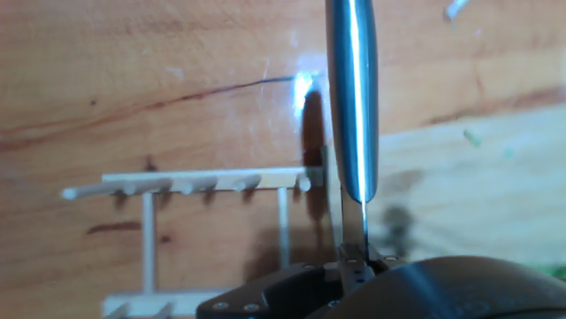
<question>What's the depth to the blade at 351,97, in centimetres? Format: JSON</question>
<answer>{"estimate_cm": 17.8}</answer>
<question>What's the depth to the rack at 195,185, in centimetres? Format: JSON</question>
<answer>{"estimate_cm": 39.6}</answer>
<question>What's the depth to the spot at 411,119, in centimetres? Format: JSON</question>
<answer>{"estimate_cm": 39.8}</answer>
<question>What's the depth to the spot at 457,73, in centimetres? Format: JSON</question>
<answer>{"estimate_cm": 39.7}</answer>
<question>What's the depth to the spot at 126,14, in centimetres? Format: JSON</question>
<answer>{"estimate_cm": 40.2}</answer>
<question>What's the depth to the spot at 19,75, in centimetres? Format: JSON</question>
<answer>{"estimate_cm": 40.4}</answer>
